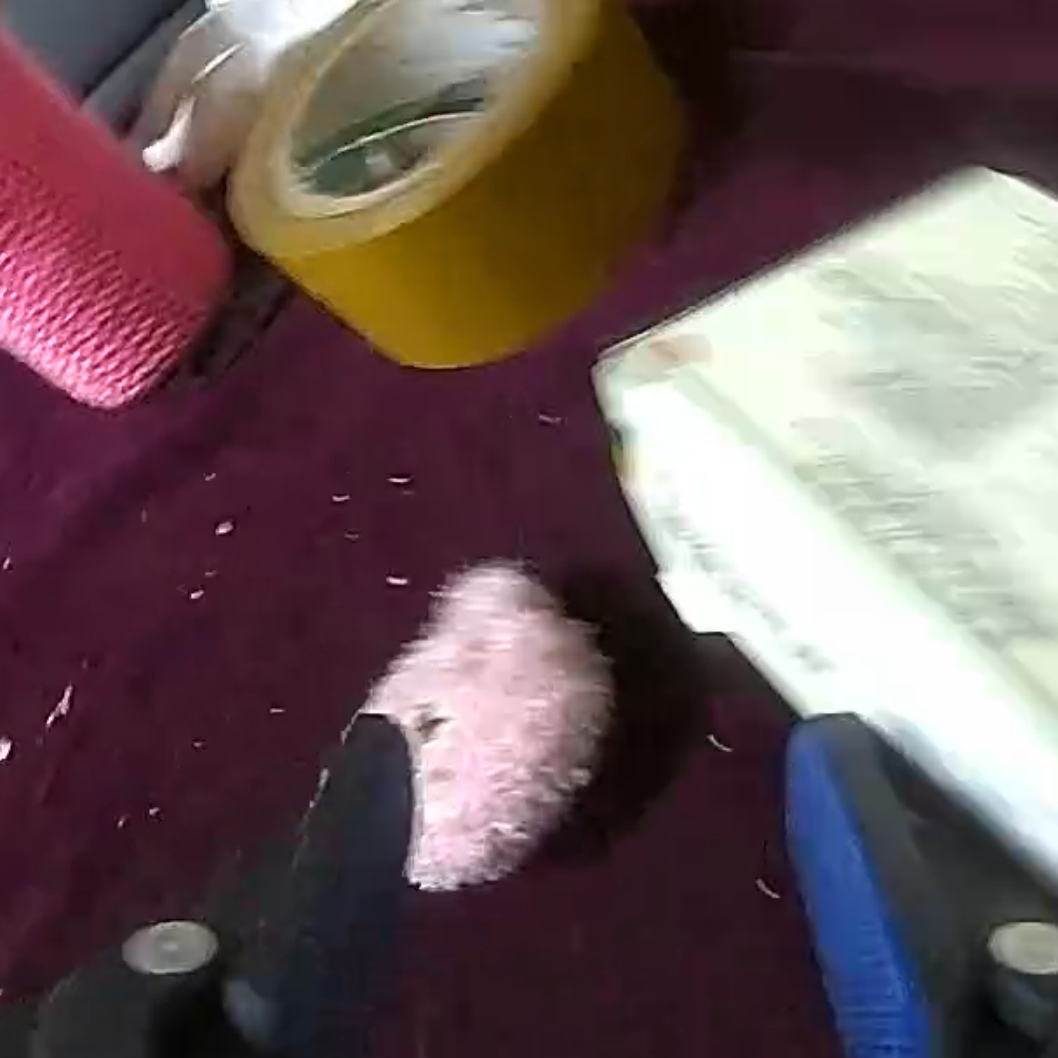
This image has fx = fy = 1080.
The nearer to the camera, of the pink-sleeved bottle and the white box, is the white box.
Between the pink fluffy puff and the yellow tape roll, the more distant from the lens is the yellow tape roll.
To fit around the yellow tape roll, the fingers should spread 10.2 centimetres.
